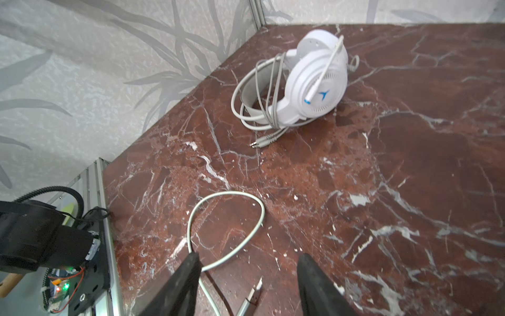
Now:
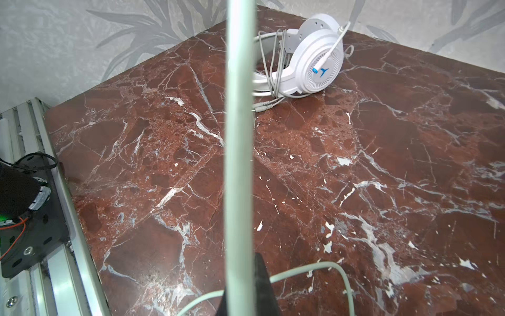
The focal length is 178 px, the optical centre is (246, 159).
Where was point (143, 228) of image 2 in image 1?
[159, 279]
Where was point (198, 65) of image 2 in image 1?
[211, 104]
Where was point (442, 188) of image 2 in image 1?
out of view
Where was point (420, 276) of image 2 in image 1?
out of view
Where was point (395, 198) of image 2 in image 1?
[433, 251]
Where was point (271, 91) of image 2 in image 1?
[270, 124]
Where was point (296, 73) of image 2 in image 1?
[292, 102]
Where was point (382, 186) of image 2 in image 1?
[412, 234]
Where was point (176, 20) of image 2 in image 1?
[193, 65]
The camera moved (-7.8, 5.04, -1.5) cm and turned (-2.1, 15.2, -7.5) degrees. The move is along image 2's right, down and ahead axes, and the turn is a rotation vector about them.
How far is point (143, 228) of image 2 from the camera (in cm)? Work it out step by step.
Same point in image 1: (159, 279)
Lens distortion: small, but non-square pixels can throw off triangulation
Depth by eye ≈ 24.5 cm
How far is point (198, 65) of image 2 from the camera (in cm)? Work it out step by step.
Same point in image 1: (211, 104)
Lens distortion: small, but non-square pixels can throw off triangulation
Depth by eye ≈ 45.8 cm
